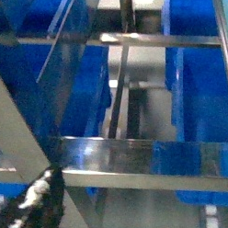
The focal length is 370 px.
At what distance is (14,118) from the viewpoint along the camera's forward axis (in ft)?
0.92

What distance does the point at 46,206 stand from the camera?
3.34 inches

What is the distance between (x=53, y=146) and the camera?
34.6cm

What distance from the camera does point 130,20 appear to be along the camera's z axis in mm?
1052

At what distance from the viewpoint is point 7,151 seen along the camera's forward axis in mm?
315

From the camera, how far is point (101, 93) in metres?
0.90

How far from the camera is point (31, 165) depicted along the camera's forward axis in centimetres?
33.7

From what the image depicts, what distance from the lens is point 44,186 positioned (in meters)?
0.09

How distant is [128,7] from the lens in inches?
40.24
